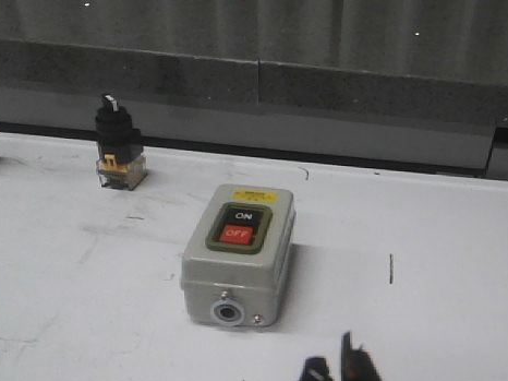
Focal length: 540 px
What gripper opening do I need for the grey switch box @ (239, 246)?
About 67 mm.
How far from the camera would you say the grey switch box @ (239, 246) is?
About 316 mm.
